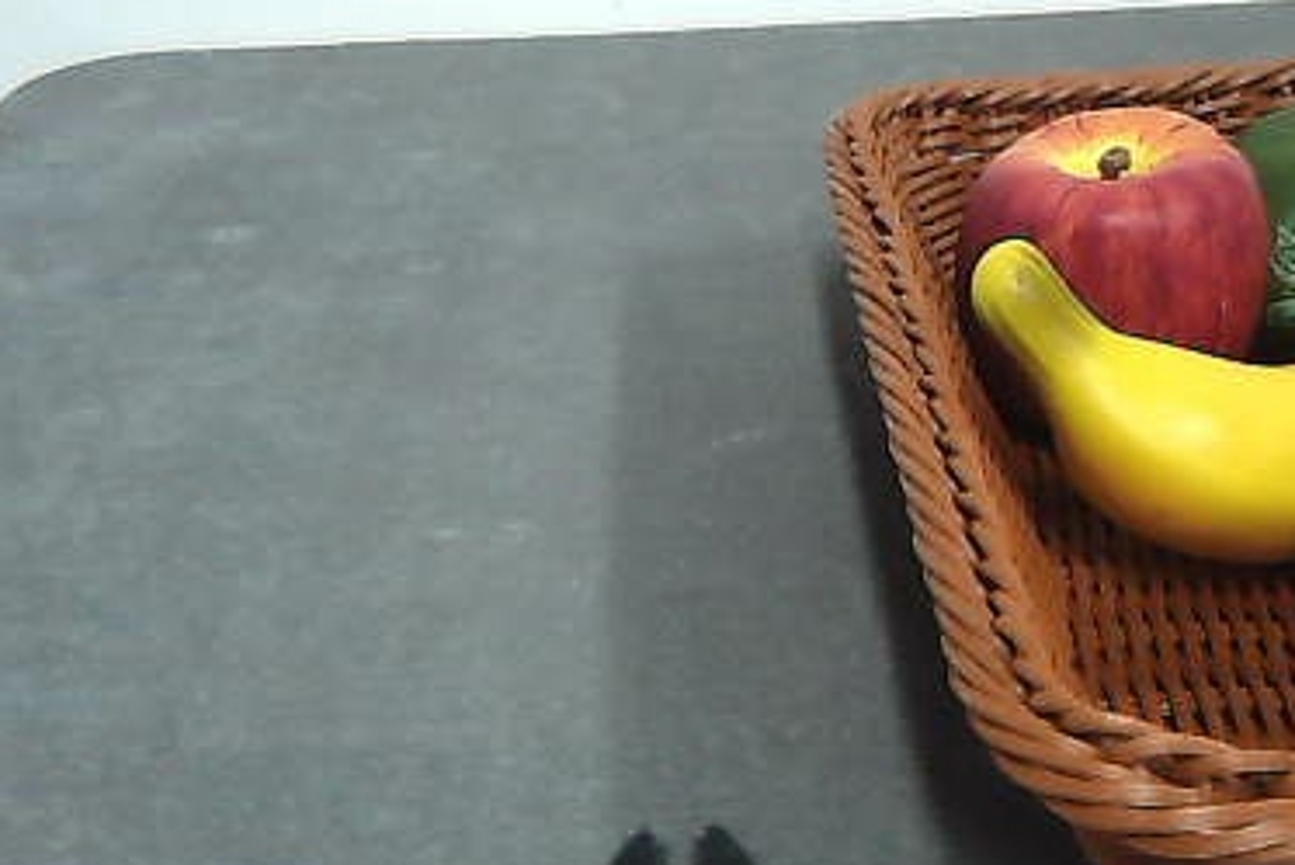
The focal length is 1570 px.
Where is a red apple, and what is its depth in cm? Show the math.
Location: (1137, 199)
Opposite edges: (975, 177), (1269, 251)
Size in pixels = √((1269 - 975)² + (251 - 177)²) = 303 px
Actual size ≈ 6.6 cm
Distance = focal length · actual size / size in pixels = 1570 · 6.6 / 303 = 34.2 cm
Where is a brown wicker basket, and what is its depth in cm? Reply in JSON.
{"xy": [1154, 689], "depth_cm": 30.0}
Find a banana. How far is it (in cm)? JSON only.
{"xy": [1223, 460], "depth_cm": 29.6}
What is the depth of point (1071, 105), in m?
0.424
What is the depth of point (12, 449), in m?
0.408
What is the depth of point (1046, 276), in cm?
29.6
